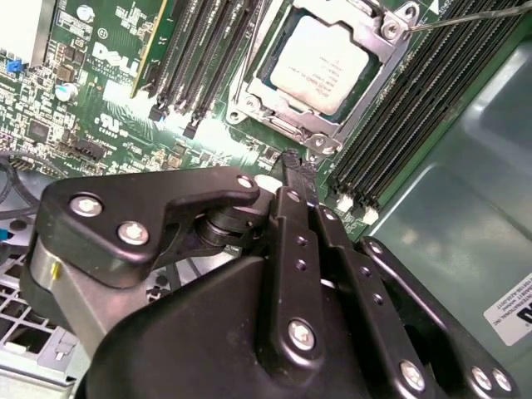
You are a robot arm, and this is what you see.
Q1. How wide is the cpu where the fingers would close on it?
[a] 4.3 cm
[b] 3.1 cm
A1. a

Q2. Which is farther out, the lever or the cover?
[a] the lever
[b] the cover
A2. b

Q3. Compute the depth of the cpu in camera coordinates.
[a] 17.6 cm
[b] 9.2 cm
[c] 33.6 cm
A3. a

